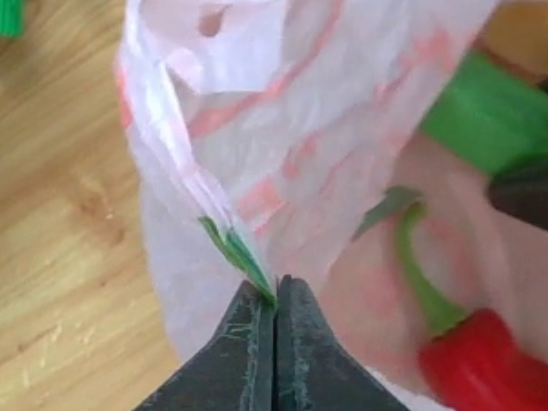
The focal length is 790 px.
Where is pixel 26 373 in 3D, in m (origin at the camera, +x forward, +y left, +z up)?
(0.346, 0.108, -0.074)

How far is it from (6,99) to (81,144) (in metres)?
0.04

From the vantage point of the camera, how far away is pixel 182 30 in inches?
5.73

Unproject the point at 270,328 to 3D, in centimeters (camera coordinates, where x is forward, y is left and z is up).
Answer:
(11.5, 0.1, -1.8)

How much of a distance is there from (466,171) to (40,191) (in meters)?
0.18

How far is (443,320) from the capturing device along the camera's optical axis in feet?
1.02

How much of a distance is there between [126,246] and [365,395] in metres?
0.26

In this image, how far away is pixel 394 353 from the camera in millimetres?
312

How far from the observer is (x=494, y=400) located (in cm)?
28.7

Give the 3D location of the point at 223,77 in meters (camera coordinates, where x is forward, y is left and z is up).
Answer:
(0.146, 0.009, 0.024)

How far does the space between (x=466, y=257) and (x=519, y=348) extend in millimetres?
40

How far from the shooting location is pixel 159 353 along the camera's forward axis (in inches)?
13.23

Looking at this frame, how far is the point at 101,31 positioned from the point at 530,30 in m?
0.18

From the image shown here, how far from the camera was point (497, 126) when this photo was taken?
0.25 m

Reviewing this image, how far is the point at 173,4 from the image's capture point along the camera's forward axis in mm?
145

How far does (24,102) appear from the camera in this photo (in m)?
0.35

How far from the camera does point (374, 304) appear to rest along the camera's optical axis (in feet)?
1.03

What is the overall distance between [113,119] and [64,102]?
0.081ft
